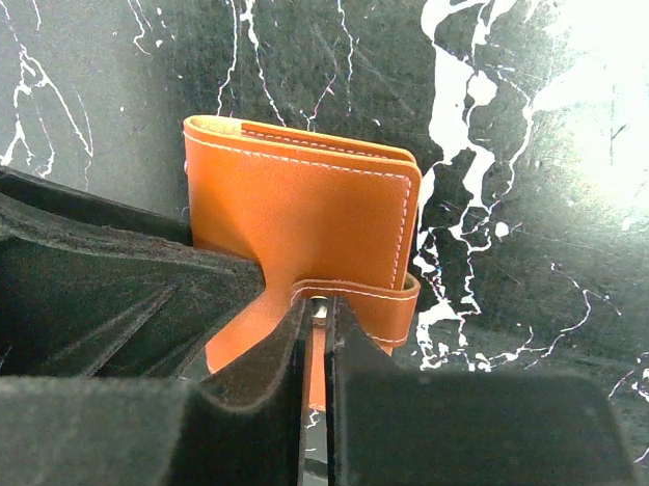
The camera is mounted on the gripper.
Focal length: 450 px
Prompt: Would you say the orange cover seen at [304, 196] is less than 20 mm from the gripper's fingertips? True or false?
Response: False.

